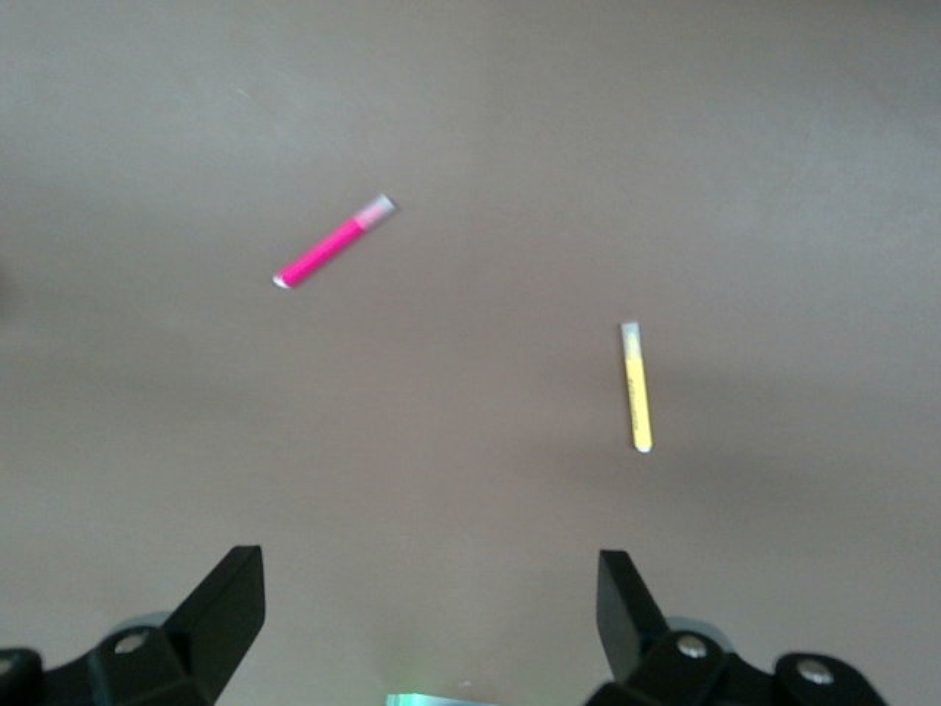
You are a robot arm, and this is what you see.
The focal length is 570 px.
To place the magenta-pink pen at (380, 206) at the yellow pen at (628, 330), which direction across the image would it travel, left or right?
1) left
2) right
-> 2
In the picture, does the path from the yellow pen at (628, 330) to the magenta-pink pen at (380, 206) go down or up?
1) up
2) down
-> 1
